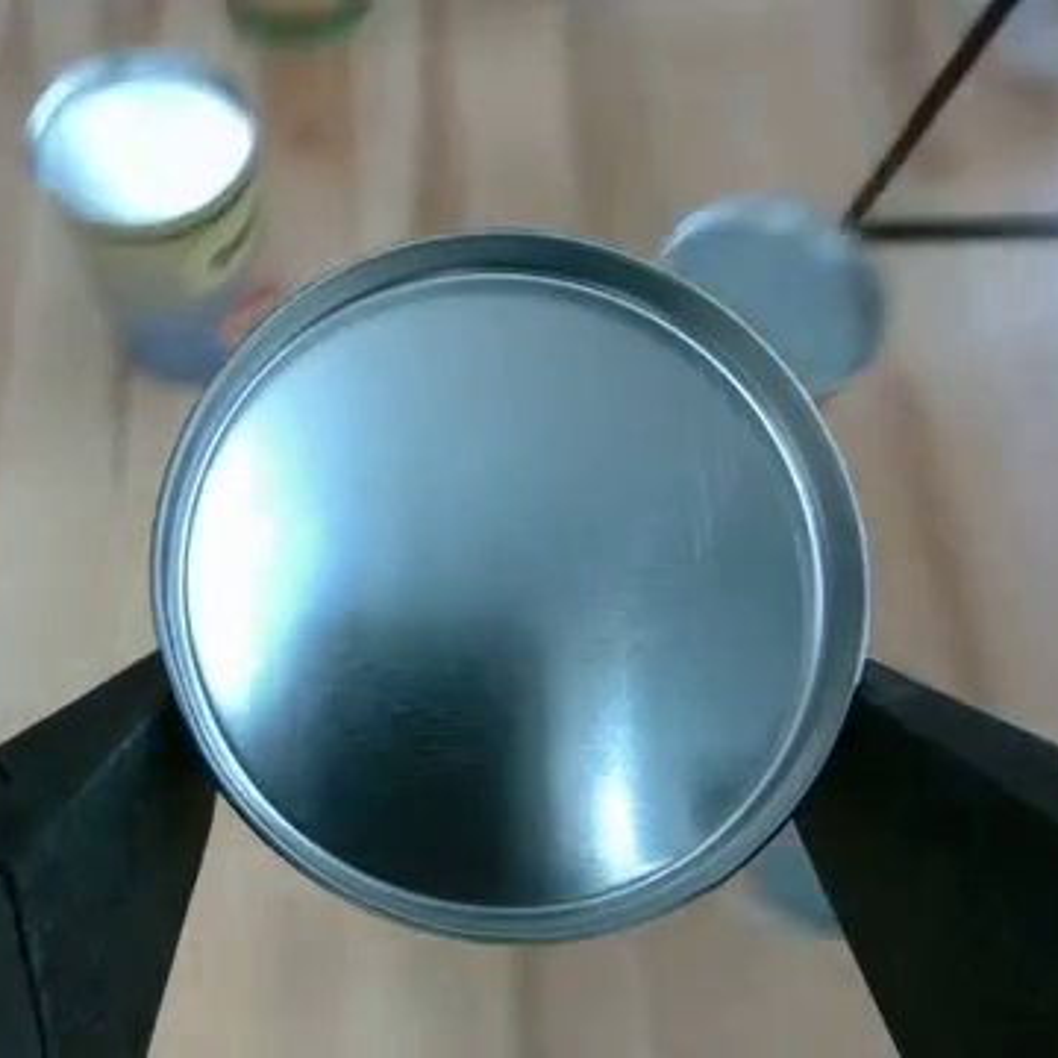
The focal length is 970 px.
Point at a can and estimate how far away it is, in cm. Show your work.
Position in the image: (509, 589)
Edge pixels: (157, 587), (865, 587)
Span in the image = 865 − 157 = 708 px
True span ≈ 6.5 cm
Distance = focal length × true span / span in the image = 970 × 6.5 / 708 = 8.9 cm
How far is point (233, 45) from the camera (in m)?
0.424
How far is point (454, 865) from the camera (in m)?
0.084
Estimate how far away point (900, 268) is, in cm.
39.9
